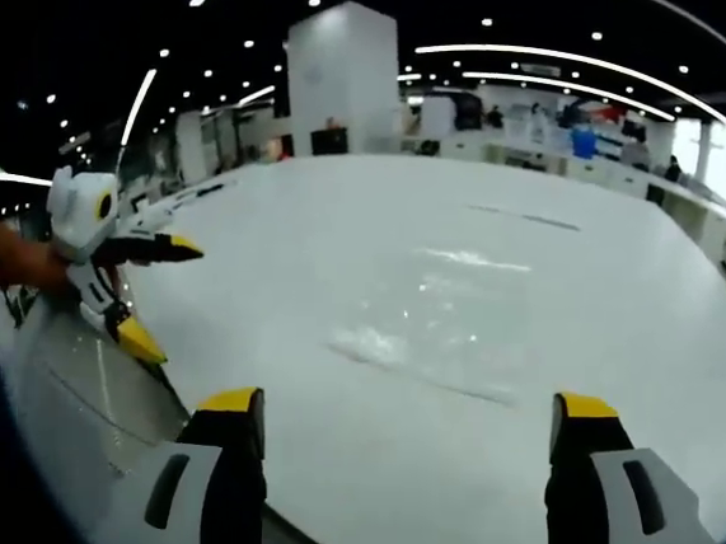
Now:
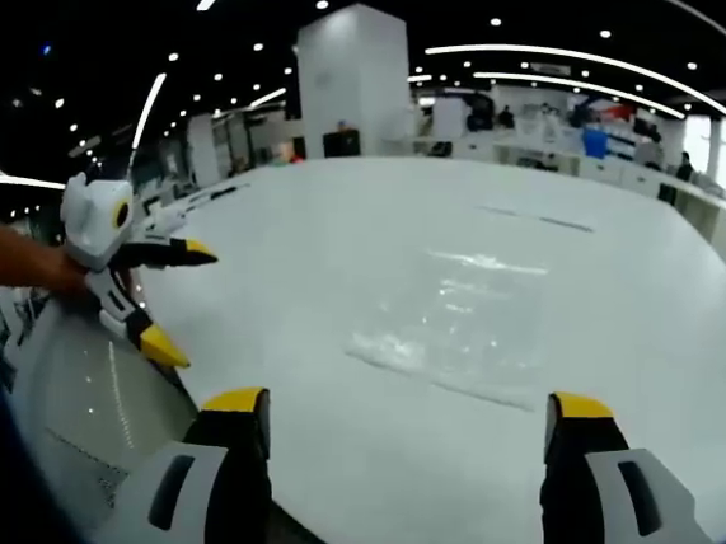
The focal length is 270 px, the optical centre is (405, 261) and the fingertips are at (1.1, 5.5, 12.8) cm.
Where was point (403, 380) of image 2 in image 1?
[388, 376]
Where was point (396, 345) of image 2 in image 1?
[378, 340]
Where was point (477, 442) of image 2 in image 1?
[461, 438]
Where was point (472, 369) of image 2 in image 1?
[455, 364]
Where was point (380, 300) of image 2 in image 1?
[363, 296]
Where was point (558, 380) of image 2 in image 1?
[543, 376]
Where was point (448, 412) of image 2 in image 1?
[431, 407]
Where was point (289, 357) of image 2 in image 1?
[273, 353]
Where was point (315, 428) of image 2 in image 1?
[301, 424]
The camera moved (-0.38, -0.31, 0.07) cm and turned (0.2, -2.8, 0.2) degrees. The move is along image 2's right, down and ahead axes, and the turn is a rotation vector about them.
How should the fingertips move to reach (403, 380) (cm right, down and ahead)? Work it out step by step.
Same point in image 1: (388, 376)
Lens distortion: small
Without the rotation = (388, 376) rotated by (-0.2, 2.8, -0.2) degrees = (402, 377)
Parallax in y = 377 - 380 = -3 px, too small to triangulate
Depth ≈ 20.5 cm
Right of the camera ≈ -0.1 cm
Down from the camera ≈ 9.7 cm
From the fingertips = (right, down, depth) - fingertips = (-0.1, 9.7, 20.5) - (1.1, 5.5, 12.8) = (-1.2, 4.2, 7.7) cm
Would the fingertips close on that exact spot? no
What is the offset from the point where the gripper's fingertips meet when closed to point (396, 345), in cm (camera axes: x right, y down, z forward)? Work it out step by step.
Same point in image 1: (378, 340)
Lens distortion: small
Without the rotation = (378, 340) rotated by (-0.2, 2.8, -0.2) degrees = (392, 341)
Parallax in x = 392 - 396 = -4 px, too small to triangulate
Depth ≈ 24.0 cm
Right of the camera ≈ -0.9 cm
Down from the camera ≈ 7.7 cm
From the fingertips = (right, down, depth) - fingertips = (-0.9, 7.7, 24.0) - (1.1, 5.5, 12.8) = (-2.0, 2.2, 11.2) cm
Would the fingertips close on that exact spot? no
